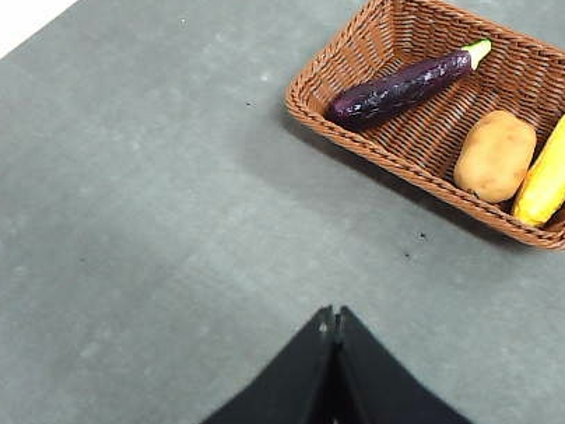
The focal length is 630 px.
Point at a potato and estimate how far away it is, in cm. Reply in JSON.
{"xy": [498, 149], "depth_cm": 55.3}
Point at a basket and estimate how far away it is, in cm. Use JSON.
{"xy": [529, 79], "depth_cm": 61.5}
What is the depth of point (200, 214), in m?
0.604
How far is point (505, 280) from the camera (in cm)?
53.8
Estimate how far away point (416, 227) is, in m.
0.574
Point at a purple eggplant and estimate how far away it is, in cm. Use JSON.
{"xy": [368, 104], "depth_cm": 59.9}
